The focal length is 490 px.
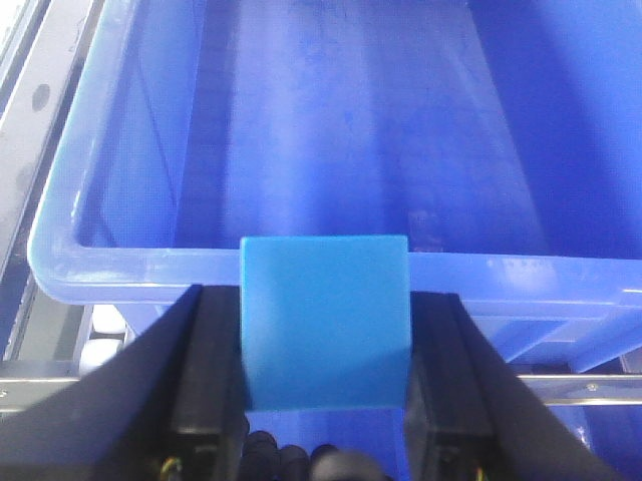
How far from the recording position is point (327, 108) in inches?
18.91

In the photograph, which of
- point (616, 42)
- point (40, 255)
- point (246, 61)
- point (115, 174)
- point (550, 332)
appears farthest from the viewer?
point (246, 61)

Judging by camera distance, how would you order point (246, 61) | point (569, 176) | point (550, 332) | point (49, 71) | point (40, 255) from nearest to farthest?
point (40, 255)
point (550, 332)
point (569, 176)
point (49, 71)
point (246, 61)

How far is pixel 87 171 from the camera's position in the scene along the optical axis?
0.21 metres

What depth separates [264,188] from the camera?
419 millimetres

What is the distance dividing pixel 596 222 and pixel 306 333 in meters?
0.34

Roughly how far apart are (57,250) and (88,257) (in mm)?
12

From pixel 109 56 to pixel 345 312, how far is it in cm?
20.8

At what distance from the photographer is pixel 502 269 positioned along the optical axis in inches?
8.15

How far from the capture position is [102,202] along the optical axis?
0.724ft

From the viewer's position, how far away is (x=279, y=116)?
1.531ft

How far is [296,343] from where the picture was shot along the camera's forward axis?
99 mm

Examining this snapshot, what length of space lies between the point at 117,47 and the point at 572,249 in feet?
1.14

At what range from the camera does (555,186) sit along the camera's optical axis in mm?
410

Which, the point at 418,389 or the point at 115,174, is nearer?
the point at 418,389

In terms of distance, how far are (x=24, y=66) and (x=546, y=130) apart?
0.47 m

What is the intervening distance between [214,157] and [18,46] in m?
0.23

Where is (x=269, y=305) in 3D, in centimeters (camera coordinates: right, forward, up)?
(-0.8, 9.8, -1.7)

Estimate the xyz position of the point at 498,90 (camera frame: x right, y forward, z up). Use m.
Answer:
(0.195, 0.515, 0.132)

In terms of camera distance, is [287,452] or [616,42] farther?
[616,42]

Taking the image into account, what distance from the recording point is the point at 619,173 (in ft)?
1.11

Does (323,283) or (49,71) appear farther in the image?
(49,71)

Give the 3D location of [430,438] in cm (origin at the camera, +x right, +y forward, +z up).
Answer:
(1.9, 7.6, -3.4)
